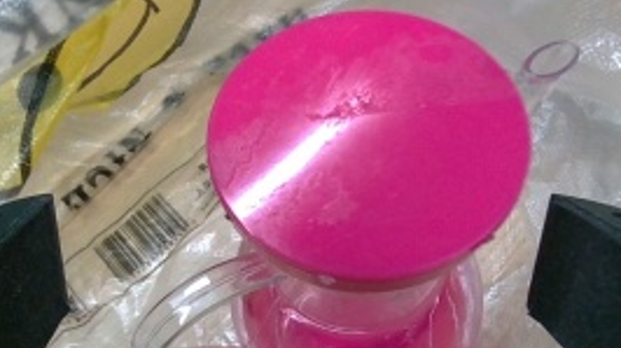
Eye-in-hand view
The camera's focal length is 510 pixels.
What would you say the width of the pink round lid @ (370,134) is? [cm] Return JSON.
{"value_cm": 4.1}
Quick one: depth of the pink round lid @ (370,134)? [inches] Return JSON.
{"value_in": 2.7}
